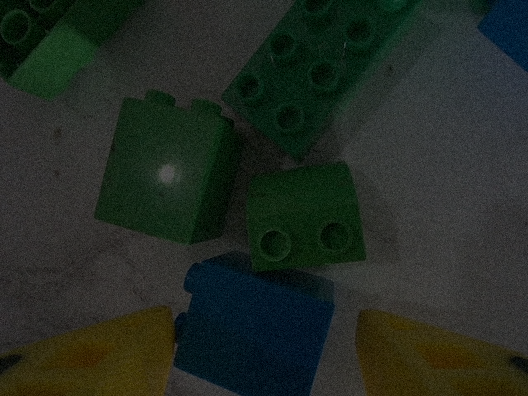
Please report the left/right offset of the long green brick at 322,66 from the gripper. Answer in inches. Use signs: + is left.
-0.6

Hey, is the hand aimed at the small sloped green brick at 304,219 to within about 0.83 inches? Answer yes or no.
no

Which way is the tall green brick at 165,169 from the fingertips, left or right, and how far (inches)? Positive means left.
1.2

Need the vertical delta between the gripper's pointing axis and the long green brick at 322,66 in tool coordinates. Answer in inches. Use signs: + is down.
-2.7

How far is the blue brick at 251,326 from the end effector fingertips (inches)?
0.3

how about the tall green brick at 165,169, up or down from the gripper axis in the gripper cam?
up

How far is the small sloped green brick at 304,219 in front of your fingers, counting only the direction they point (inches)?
0.3

